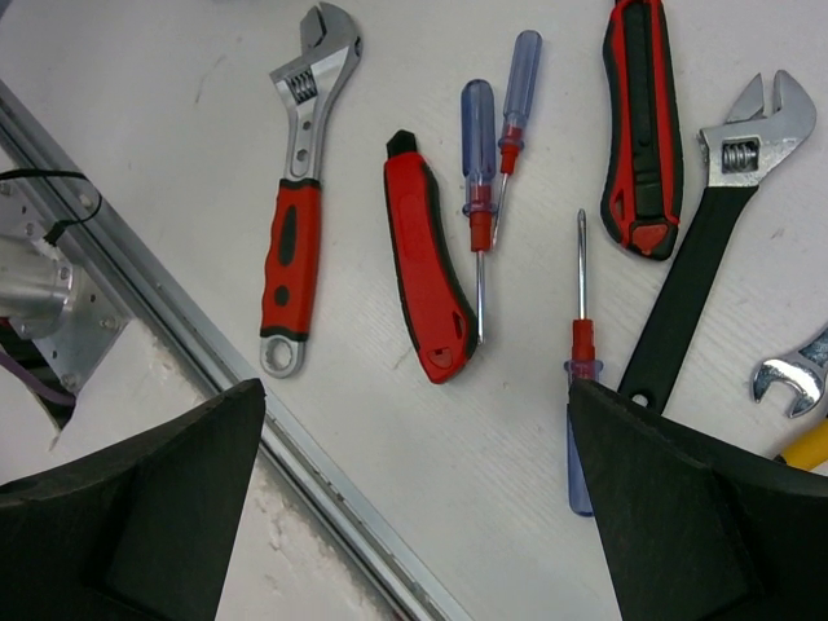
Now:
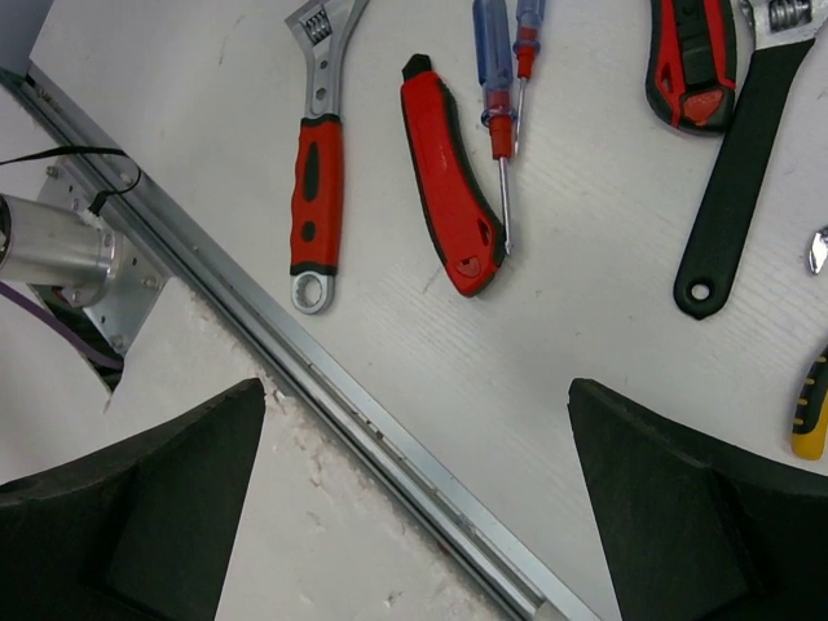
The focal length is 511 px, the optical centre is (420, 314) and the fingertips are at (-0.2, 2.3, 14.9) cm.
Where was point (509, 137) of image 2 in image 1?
[488, 232]
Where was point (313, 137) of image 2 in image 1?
[292, 200]
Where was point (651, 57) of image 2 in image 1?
[607, 182]
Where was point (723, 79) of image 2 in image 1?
[669, 215]
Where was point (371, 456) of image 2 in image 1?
[331, 517]
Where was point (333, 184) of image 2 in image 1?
[309, 251]
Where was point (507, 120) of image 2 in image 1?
[488, 216]
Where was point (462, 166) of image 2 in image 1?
[440, 252]
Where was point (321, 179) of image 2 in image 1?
[297, 244]
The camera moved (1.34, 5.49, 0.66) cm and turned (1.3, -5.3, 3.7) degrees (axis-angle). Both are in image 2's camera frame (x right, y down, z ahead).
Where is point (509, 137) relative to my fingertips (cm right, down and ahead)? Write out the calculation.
Match in image 1: (488, 232)
Lens distortion: small
With the camera's turn undone = (488, 232) rotated by (-1.3, 5.3, -3.7) degrees = (531, 237)
Disparity in y = 237 - 137 = 100 px
Pixels from centre = 237 - 314 = -77 px
Depth = (focal length * move down - pixels from centre * move ahead) / disparity = (511 * 5.49 - (-77) * 0.66) / 100 = (2805.39 - (-50.82)) / 100 = 2856.21 / 100 = 28.6 cm
Right of the camera = (x - centre x) * depth / focal length = (509 - 420) * 28.6 / 511 = 5.0 cm
Down from the camera = (y - centre y) * depth / focal length = (137 - 314) * 28.6 / 511 = -9.9 cm
Offset = (right, down, depth) - fingertips = (5.0, -9.9, 28.6) - (-0.2, 2.3, 14.9) = (5.2, -12.2, 13.7) cm
Between the fingers? no
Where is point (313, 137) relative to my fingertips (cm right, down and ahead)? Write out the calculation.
Match in image 1: (292, 200)
Lens distortion: small
With the camera's turn undone = (292, 200) rotated by (-1.3, 5.3, -3.7) degrees = (335, 221)
Disparity in y = 221 - 137 = 84 px
Pixels from centre = 221 - 314 = -93 px
Depth = (focal length * move down - pixels from centre * move ahead) / disparity = (511 * 5.49 - (-93) * 0.66) / 84 = (2805.39 - (-61.38)) / 84 = 2866.77 / 84 = 34.1 cm
Right of the camera = (x - centre x) * depth / focal length = (313 - 420) * 34.1 / 511 = -7.1 cm
Down from the camera = (y - centre y) * depth / focal length = (137 - 314) * 34.1 / 511 = -11.8 cm
Offset = (right, down, depth) - fingertips = (-7.1, -11.8, 34.1) - (-0.2, 2.3, 14.9) = (-6.9, -14.1, 19.2) cm
Between the fingers? no
